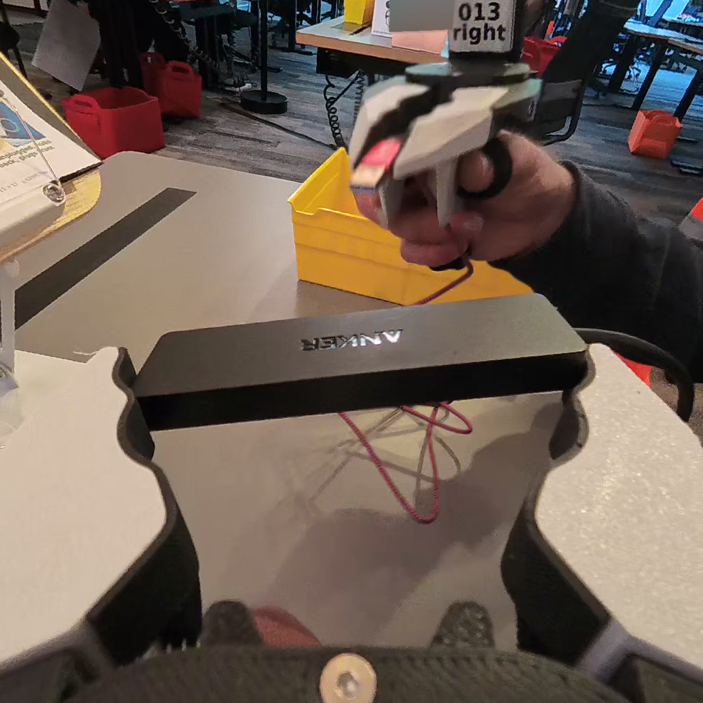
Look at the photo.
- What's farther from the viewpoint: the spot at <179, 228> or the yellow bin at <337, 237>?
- The spot at <179, 228>.
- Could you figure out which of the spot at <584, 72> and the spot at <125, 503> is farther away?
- The spot at <584, 72>.
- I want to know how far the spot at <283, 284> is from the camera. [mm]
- 562 mm.
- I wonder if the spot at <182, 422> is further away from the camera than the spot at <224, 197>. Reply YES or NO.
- NO.
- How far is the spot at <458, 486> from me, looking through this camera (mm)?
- 366 mm.
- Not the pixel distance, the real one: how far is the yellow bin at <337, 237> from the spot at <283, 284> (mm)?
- 95 mm.
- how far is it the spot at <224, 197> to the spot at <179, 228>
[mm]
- 124 mm.
